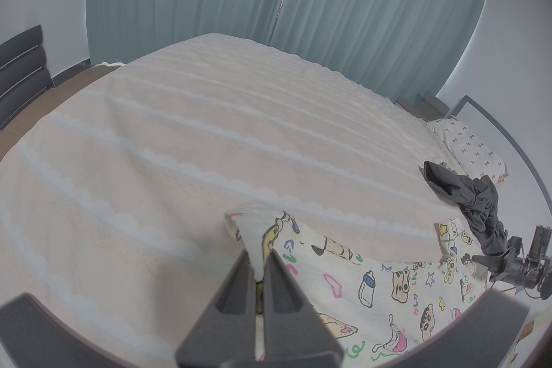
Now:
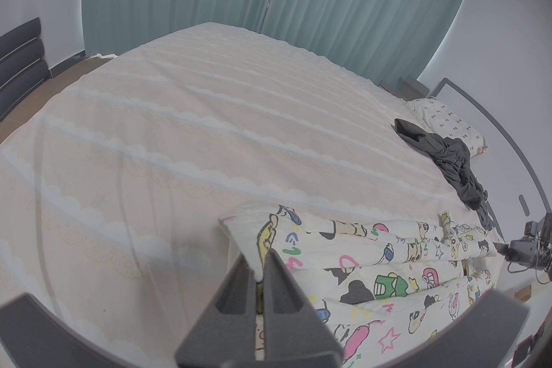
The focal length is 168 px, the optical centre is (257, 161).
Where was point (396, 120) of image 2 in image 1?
[426, 163]
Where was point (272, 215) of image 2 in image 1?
moved
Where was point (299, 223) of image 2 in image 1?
moved
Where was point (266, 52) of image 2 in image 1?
[272, 71]
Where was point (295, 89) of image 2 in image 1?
[306, 135]
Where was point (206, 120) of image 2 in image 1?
[151, 235]
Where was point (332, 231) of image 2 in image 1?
moved
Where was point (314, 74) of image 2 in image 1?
[330, 101]
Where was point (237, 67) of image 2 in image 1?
[227, 103]
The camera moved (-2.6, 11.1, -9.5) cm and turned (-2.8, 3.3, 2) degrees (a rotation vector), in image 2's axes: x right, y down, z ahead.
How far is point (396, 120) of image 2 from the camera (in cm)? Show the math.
In image 1: (426, 163)
Lens distortion: too large to triangulate
Depth by eye ≈ 45.8 cm
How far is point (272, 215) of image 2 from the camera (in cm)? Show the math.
In image 1: it moved, so can't triangulate
Depth by eye ≈ 10.3 cm
